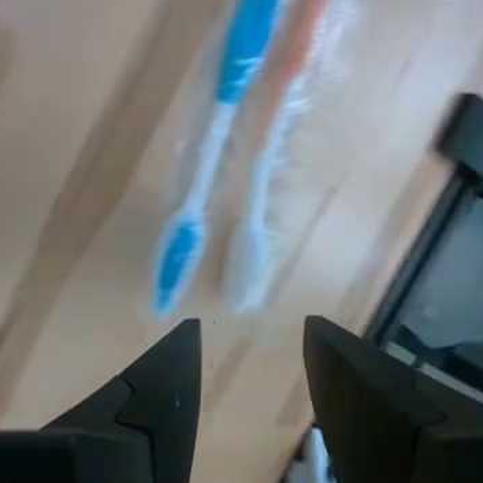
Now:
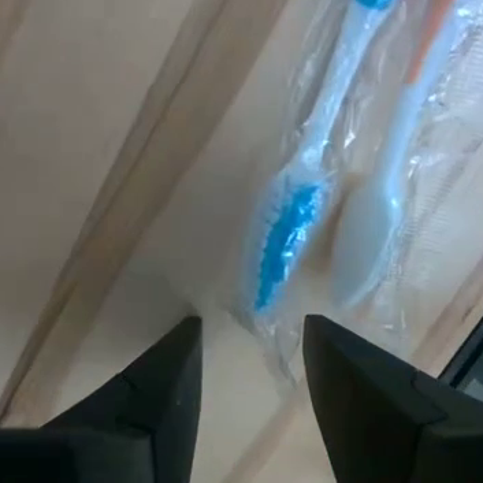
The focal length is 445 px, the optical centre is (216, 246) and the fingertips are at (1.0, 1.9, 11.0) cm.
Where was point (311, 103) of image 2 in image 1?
[192, 168]
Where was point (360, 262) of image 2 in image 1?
[242, 280]
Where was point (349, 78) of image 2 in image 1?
[216, 151]
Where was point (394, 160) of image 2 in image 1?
[257, 206]
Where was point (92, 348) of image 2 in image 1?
[45, 345]
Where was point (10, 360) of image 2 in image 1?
out of view
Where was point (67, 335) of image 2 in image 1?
[22, 337]
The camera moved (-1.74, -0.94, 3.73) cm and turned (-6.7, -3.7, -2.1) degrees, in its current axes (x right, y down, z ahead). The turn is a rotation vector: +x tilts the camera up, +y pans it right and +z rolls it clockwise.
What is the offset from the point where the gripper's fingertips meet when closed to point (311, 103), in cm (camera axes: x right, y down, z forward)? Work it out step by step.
Match in image 1: (192, 168)
Lens distortion: small
Without the rotation = (192, 168) rotated by (6.7, 3.7, 2.1) degrees = (224, 113)
Shift in x = 224 - 311 = -87 px
Pixels from centre = 224 - 216 = 8 px
Depth = (focal length * move right - pixels from centre * move ahead) / shift = (445 * (-1.74) - 8 * 3.73) / (-87) = (-774.3 - 29.84) / (-87) = -804.14 / (-87) = 9.2 cm
Right of the camera = (x - centre x) * depth / focal length = (311 - 216) * 9.2 / 445 = 2.0 cm
Down from the camera = (y - centre y) * depth / focal length = (103 - 246) * 9.2 / 445 = -3.0 cm
From the fingertips = (right, down, depth) - fingertips = (2.0, -3.0, 9.2) - (1.0, 1.9, 11.0) = (1.0, -4.9, -1.8) cm
Between the fingers? no
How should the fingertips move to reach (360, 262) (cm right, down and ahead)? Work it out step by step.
Match in image 1: (242, 280)
Lens distortion: small
Without the rotation = (242, 280) rotated by (6.7, 3.7, 2.1) degrees = (271, 229)
Shift in x = 271 - 360 = -89 px
Pixels from centre = 271 - 216 = 55 px
Depth = (focal length * move right - pixels from centre * move ahead) / shift = (445 * (-1.74) - 55 * 3.73) / (-89) = (-774.3 - 205.15) / (-89) = -979.45 / (-89) = 11.0 cm
Right of the camera = (x - centre x) * depth / focal length = (360 - 216) * 11.0 / 445 = 3.6 cm
Down from the camera = (y - centre y) * depth / focal length = (262 - 246) * 11.0 / 445 = 0.4 cm
From the fingertips = (right, down, depth) - fingertips = (3.6, 0.4, 11.0) - (1.0, 1.9, 11.0) = (2.6, -1.5, 0.0) cm
Between the fingers? maybe
